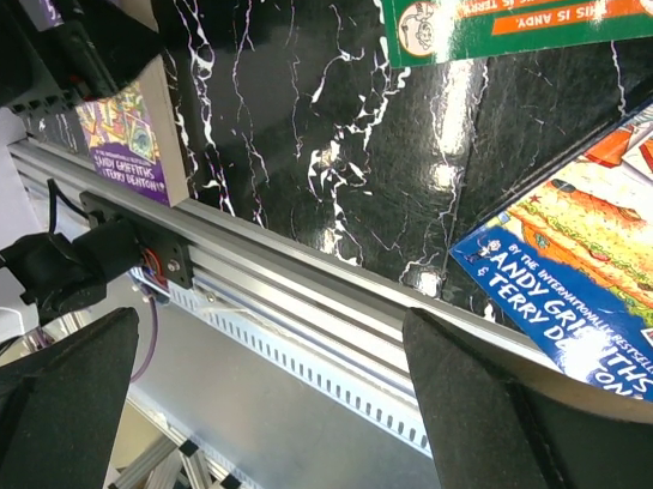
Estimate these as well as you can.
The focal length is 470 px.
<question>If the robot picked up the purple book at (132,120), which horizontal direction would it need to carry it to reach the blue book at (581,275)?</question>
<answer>Right</answer>
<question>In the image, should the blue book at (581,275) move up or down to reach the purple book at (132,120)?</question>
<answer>Up</answer>
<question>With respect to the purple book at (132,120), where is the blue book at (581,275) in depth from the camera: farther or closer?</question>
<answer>Closer</answer>
